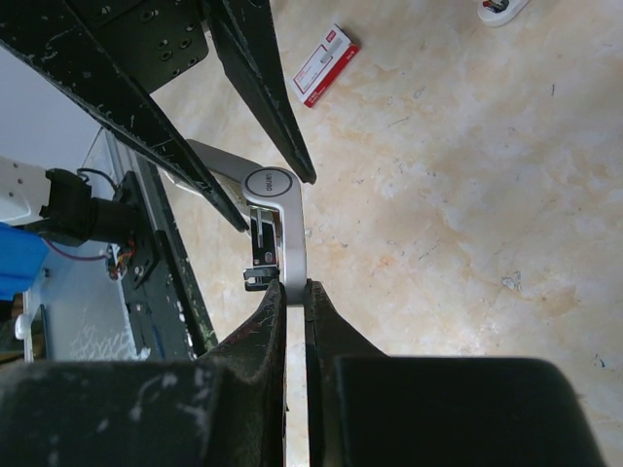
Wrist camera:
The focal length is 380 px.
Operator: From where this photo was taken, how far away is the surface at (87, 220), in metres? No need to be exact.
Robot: 0.51 metres
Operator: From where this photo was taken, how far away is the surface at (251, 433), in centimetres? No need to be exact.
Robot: 4 centimetres
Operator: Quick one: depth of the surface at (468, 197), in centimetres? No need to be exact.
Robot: 25 centimetres
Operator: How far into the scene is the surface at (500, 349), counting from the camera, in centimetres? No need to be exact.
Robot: 22 centimetres
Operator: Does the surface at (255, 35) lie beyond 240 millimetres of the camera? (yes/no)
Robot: no
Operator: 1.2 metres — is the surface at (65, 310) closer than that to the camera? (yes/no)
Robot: yes
